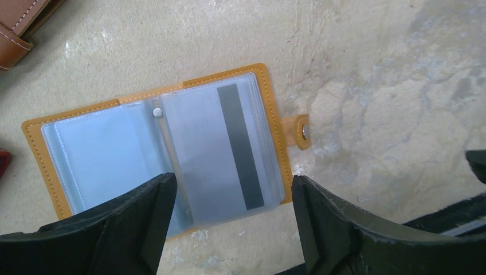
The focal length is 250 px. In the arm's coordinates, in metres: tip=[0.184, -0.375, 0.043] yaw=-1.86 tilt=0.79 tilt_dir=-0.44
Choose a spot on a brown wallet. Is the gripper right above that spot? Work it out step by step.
Brown wallet: at (17, 28)
Going straight down, the gripper lands at: (230, 173)
Error right in the image ≈ -0.119 m
Error up in the image ≈ 0.084 m
Image right, in the arm's axes = (cos(yaw), sin(yaw)) = (cos(-1.86), sin(-1.86)) = (-0.285, -0.958)
Image up, in the arm's axes = (-sin(yaw), cos(yaw)) = (0.958, -0.285)
Move = error right × image right + error up × image up = -0.119 × (-0.285, -0.958) + 0.084 × (0.958, -0.285) = (0.114, 0.090) m
Goal = tip + move = (0.184, -0.375) + (0.114, 0.090) = (0.298, -0.285) m
Distance to move = √(0.114² + 0.090²) = 0.145 m
Lined up (within 0.02 m)? 0.145 ≥ 0.02, so no
